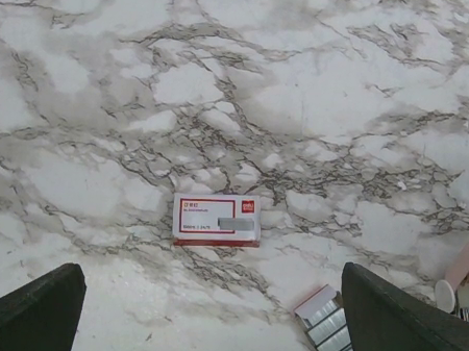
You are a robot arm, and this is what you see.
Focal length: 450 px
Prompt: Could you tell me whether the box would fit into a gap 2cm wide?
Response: No.

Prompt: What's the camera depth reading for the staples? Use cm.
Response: 34.6cm.

